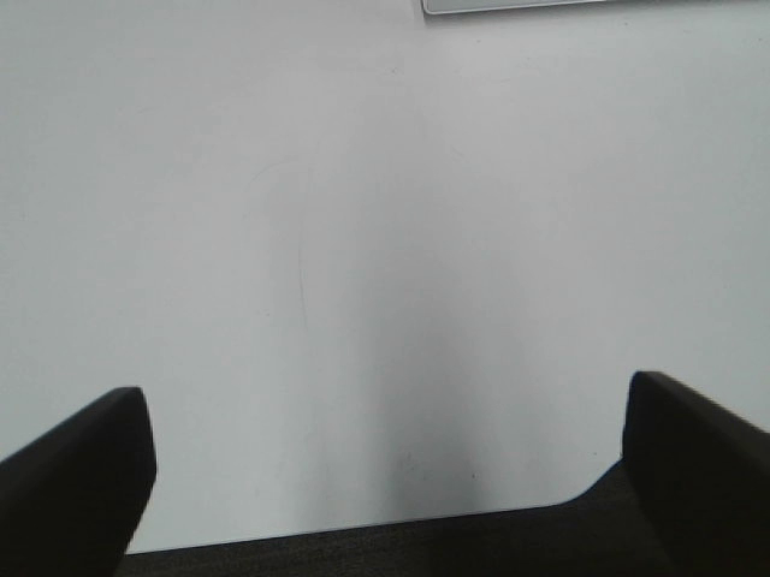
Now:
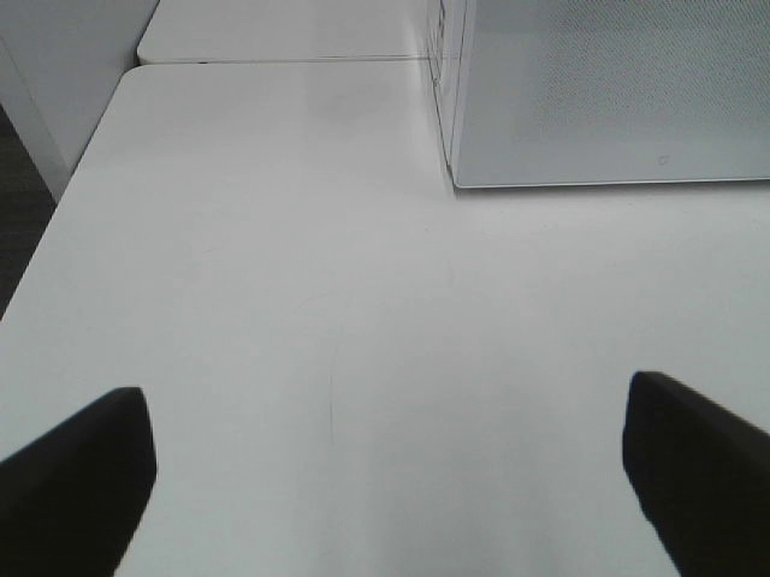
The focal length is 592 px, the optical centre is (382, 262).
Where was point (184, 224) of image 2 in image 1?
[107, 75]
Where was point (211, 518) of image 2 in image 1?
[192, 411]
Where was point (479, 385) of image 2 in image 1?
[455, 254]
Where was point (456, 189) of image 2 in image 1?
[426, 15]
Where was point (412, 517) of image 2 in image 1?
[391, 395]
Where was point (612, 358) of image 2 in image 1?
[594, 216]
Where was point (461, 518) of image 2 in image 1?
[439, 392]
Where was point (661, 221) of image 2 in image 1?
[658, 44]
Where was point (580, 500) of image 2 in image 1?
[554, 366]
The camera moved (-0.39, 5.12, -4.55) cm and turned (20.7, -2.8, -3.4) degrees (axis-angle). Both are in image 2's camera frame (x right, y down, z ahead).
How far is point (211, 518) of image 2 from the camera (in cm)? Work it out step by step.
Match in image 1: (192, 411)
Lens distortion: small
Without the rotation = (192, 411) rotated by (-20.7, 2.8, 3.4) degrees = (177, 655)
Disparity in y = 655 - 518 = 137 px
Pixels from centre = 655 - 262 = 393 px
Depth = (focal length * move down - pixels from centre * move ahead) / disparity = (592 * 5.12 - 393 * (-4.55)) / 137 = (3031.04 - (-1788.15)) / 137 = 4819.19 / 137 = 35.2 cm
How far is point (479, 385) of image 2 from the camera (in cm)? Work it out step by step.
Match in image 1: (455, 254)
Lens distortion: small
Without the rotation = (455, 254) rotated by (-20.7, 2.8, 3.4) degrees = (484, 483)
Disparity in y = 483 - 385 = 98 px
Pixels from centre = 483 - 262 = 221 px
Depth = (focal length * move down - pixels from centre * move ahead) / disparity = (592 * 5.12 - 221 * (-4.55)) / 98 = (3031.04 - (-1005.55)) / 98 = 4036.59 / 98 = 41.2 cm
